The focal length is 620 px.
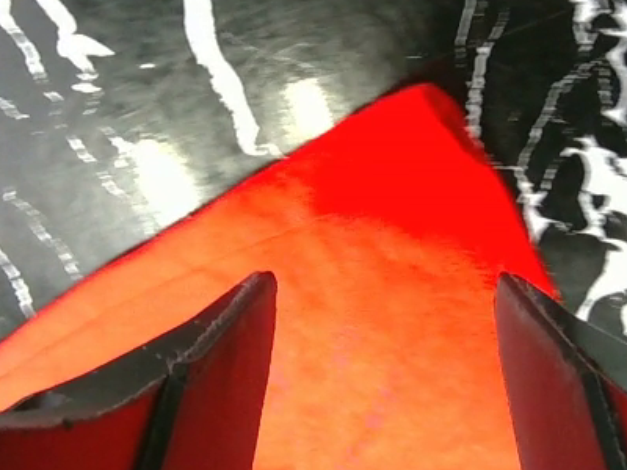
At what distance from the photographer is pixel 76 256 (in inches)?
8.01

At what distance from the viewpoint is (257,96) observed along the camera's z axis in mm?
157

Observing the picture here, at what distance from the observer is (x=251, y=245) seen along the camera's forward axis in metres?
0.18

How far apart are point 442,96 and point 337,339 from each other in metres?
0.08

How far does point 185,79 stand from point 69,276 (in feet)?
0.28

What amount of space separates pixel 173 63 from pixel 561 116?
0.10 m

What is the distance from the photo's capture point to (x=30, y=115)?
0.601 ft

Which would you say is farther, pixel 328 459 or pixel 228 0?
pixel 328 459

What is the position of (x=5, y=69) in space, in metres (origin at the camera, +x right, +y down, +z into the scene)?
(-0.085, -0.046, 0.178)

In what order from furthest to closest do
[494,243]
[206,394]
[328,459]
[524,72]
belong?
[328,459]
[494,243]
[524,72]
[206,394]

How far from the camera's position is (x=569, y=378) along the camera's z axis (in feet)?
0.28

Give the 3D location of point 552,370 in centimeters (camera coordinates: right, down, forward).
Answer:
(3.8, 2.2, 9.5)

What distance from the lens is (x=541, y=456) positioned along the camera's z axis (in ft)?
0.34

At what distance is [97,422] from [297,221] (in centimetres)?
10.5

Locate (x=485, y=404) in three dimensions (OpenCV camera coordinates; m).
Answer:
(0.051, 0.050, 0.178)

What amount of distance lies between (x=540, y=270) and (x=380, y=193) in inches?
1.82

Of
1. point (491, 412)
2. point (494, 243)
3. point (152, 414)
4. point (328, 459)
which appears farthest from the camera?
point (328, 459)

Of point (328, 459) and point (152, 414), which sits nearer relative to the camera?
point (152, 414)

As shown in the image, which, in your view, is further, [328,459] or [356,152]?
[328,459]

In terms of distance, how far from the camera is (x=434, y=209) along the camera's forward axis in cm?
15.5

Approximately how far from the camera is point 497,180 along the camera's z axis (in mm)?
147

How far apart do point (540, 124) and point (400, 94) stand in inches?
1.33

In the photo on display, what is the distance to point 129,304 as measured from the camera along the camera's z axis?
0.20 meters
